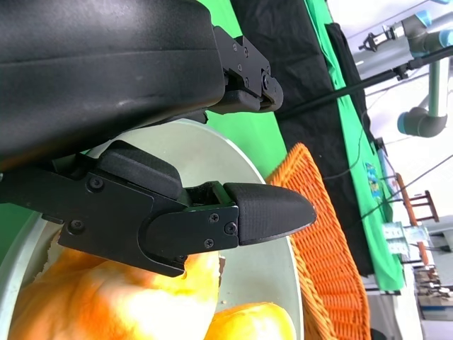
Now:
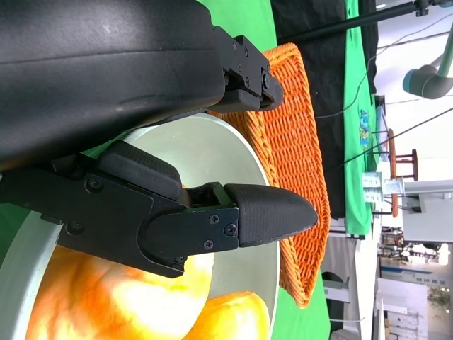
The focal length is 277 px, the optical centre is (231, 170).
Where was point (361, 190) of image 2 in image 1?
[384, 243]
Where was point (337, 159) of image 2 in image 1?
[353, 215]
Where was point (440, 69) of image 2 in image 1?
[430, 110]
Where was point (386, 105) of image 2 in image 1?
[385, 146]
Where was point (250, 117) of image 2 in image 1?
hidden
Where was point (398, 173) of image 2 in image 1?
[417, 217]
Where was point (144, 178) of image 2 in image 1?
on the gripper
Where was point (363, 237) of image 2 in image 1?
[398, 292]
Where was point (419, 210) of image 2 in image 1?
[448, 249]
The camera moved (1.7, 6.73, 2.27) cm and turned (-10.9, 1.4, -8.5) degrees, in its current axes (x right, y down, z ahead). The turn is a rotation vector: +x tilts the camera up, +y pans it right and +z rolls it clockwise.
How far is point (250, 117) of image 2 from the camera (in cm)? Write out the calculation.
In image 1: hidden, so can't triangulate
Depth ≈ 24.4 cm
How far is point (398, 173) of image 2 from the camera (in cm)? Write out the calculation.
In image 1: (417, 217)
Lens distortion: small
Corrected for the turn = (417, 217) rotated by (10.9, -1.4, 8.5) degrees = (399, 189)
Parallax in y = 189 - 173 = 16 px
Pixels from centre = 189 - 170 = 19 px
Depth = (focal length · move down - pixels from centre · move ahead) / parallax = (277 · 6.73 - 19 · 2.27) / 16 = (1864.21 - 43.13) / 16 = 1821.08 / 16 = 113.8 cm
